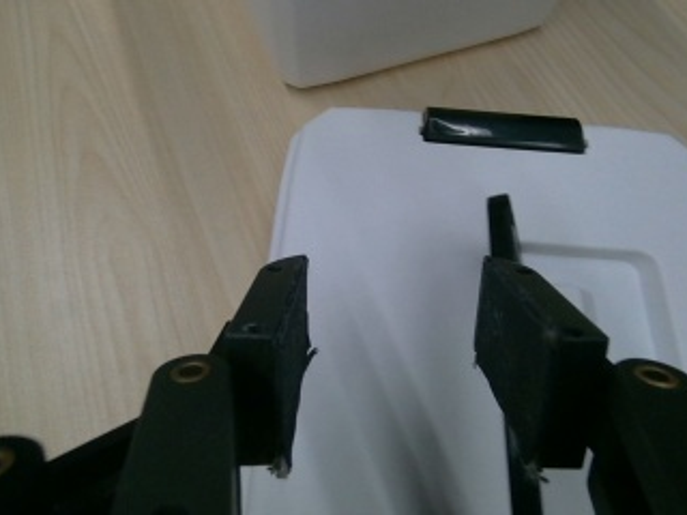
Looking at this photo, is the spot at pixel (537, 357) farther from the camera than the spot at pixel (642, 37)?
no
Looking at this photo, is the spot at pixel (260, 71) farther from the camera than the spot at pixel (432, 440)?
yes
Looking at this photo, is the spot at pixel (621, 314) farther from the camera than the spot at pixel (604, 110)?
no
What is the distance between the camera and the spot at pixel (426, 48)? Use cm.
22.9cm
